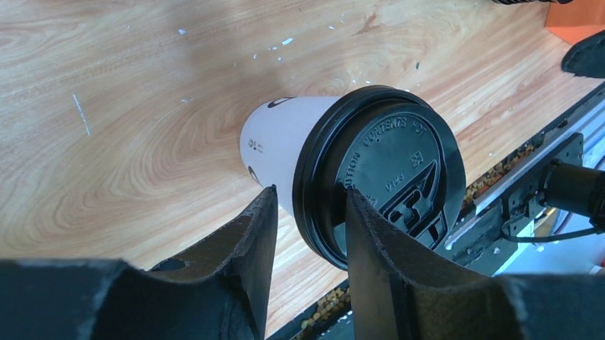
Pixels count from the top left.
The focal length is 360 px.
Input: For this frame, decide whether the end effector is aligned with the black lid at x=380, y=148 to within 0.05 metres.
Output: Yes
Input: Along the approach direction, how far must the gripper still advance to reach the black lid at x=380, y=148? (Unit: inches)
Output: Roughly 0.7 inches
